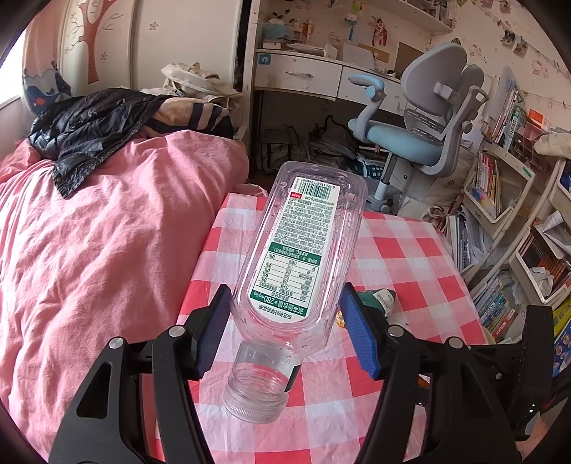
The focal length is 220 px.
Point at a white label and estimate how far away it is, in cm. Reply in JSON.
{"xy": [288, 274], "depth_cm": 10.8}
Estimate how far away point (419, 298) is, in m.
0.31
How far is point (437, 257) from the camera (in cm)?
38.4
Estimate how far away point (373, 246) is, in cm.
39.0
